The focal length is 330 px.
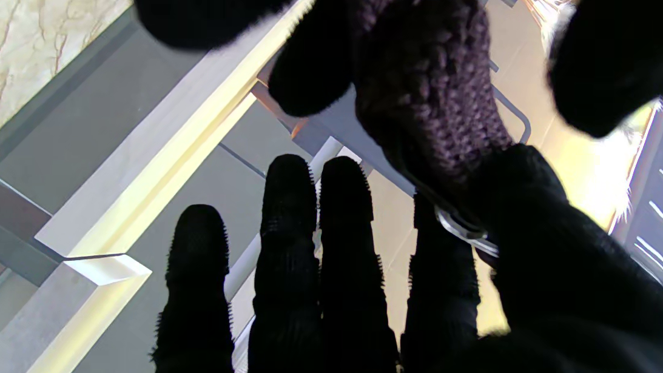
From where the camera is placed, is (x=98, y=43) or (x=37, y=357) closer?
(x=37, y=357)

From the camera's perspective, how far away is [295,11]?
1.281 feet

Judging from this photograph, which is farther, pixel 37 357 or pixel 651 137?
pixel 651 137

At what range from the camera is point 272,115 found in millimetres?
367

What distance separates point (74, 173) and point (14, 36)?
0.12m

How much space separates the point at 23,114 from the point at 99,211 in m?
0.11

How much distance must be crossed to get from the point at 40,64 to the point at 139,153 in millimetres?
106

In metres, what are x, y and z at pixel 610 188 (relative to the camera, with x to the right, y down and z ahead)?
(0.423, 0.003, 0.484)

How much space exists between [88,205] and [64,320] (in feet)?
0.34

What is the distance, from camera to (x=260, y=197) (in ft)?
1.15

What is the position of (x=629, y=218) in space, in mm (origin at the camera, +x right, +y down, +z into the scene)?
(457, 48, 485)

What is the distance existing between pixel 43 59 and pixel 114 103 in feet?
0.20

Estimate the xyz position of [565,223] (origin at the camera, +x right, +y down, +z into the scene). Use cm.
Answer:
(4.4, 0.7, 6.0)

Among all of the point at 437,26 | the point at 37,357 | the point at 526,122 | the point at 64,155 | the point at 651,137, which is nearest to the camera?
the point at 437,26

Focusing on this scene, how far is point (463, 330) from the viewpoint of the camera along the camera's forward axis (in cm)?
10.5

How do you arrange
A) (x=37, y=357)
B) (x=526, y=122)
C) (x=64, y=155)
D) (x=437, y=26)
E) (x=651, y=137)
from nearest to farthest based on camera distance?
(x=437, y=26), (x=37, y=357), (x=64, y=155), (x=526, y=122), (x=651, y=137)

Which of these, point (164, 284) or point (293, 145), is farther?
point (293, 145)

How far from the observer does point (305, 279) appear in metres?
0.10

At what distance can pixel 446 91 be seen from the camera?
70mm

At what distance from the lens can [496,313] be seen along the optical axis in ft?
1.27

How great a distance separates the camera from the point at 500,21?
47.4 cm

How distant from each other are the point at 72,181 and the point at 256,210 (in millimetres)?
170

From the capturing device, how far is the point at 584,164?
0.48 meters
